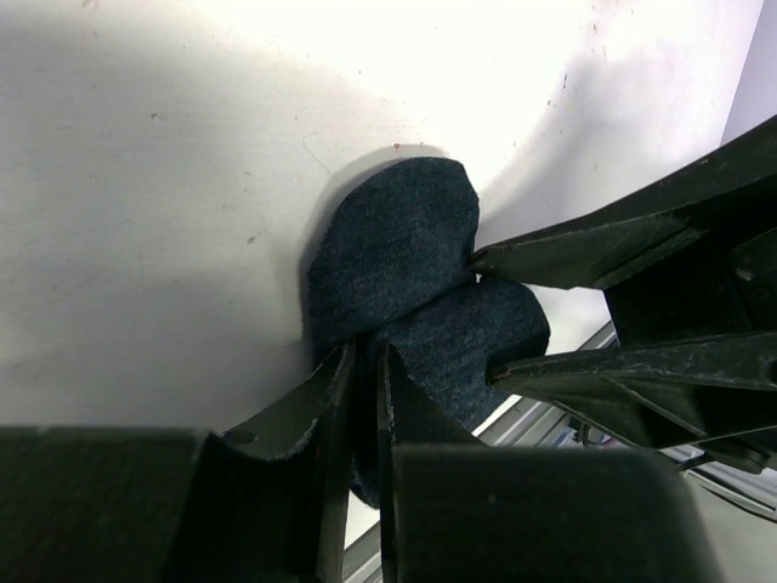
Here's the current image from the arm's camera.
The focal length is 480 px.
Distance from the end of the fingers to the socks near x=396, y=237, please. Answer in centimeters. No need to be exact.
around 4 centimeters

